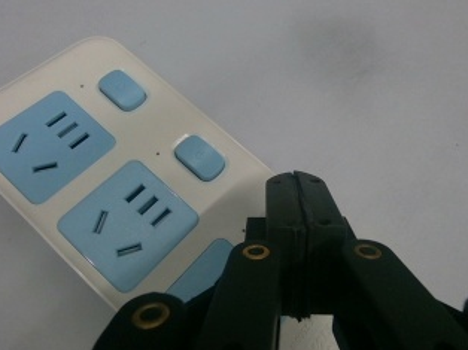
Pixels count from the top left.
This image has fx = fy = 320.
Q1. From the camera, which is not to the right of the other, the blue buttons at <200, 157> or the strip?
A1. the strip

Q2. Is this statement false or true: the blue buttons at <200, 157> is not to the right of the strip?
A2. false

